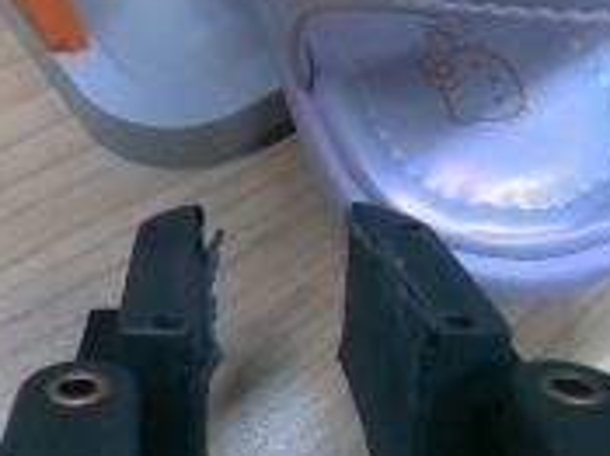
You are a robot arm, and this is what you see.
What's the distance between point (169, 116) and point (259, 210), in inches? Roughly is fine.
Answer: 1 in
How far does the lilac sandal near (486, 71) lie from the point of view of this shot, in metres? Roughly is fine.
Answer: 0.13 m
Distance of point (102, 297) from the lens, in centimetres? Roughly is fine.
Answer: 13 cm
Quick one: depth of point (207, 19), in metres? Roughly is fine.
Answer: 0.15 m
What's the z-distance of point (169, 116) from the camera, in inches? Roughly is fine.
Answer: 5 in
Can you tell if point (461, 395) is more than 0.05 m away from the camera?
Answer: yep
